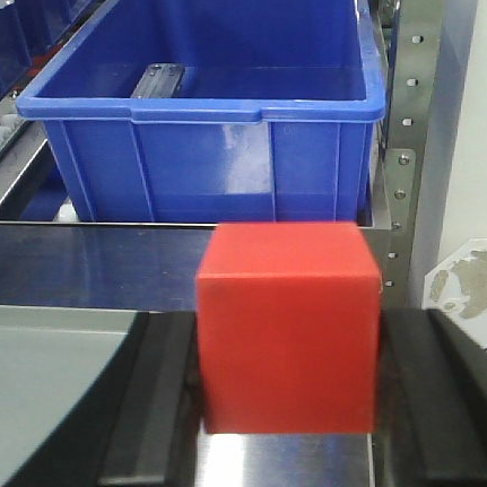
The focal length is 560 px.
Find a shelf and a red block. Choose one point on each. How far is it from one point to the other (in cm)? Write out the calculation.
Shelf: at (71, 260), depth ≈ 54.0 cm
Red block: at (290, 319), depth ≈ 10.5 cm
Offset across the image ≈ 21.2 cm
Depth offset = 54.0 - 10.5 = 43.5 cm
Straight-line distance = √(offset across the image² + depth offset²) = √(21.2² + 43.5²) = 48.4 cm
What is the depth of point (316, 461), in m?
0.354
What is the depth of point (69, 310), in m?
0.446
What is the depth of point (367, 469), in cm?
35.0
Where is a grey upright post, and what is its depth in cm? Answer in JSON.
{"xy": [412, 79], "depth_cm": 65.8}
